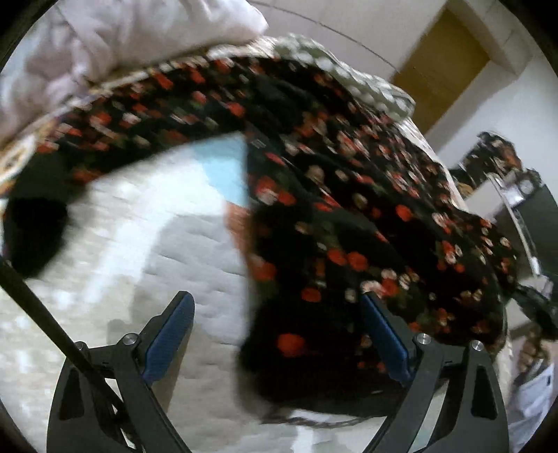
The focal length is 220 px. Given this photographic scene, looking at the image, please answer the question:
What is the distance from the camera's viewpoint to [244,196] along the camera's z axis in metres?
0.179

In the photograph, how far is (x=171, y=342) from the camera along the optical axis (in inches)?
3.15

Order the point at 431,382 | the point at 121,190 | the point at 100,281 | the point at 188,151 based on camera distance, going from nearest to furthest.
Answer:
the point at 431,382 → the point at 100,281 → the point at 121,190 → the point at 188,151

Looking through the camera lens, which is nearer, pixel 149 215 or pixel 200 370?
pixel 200 370

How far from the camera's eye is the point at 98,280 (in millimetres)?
96

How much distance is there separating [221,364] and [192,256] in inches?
2.86

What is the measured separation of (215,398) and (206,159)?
0.608 feet

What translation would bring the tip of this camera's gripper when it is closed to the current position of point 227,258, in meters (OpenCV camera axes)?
(-0.035, -0.017, 0.017)

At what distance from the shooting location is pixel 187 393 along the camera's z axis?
0.292ft

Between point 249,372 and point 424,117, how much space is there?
11.593 feet

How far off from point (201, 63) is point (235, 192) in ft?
0.607

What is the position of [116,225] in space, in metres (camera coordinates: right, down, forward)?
(-0.110, -0.006, 0.117)

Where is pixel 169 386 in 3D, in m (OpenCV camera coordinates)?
(-0.061, 0.087, 0.087)

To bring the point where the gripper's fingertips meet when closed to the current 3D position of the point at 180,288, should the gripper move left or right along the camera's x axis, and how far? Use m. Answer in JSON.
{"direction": "left", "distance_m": 0.060}

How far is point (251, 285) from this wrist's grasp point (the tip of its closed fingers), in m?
0.022

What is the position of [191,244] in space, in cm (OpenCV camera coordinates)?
(-5.9, 0.8, 13.9)

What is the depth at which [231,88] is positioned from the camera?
21.4 cm

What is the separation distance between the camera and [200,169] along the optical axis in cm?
17.0

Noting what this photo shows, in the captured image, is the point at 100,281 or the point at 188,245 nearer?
the point at 100,281

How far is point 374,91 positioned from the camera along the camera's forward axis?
452 mm

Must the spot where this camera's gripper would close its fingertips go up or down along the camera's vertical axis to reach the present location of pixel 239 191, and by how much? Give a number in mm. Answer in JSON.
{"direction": "up", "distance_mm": 70}

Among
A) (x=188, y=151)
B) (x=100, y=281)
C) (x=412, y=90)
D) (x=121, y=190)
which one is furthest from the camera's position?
(x=412, y=90)

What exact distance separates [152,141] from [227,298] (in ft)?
0.475

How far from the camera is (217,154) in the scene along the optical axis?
0.187m

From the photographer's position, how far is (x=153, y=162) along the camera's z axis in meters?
0.151

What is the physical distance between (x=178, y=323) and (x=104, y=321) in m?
0.052

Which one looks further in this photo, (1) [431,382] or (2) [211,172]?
(2) [211,172]
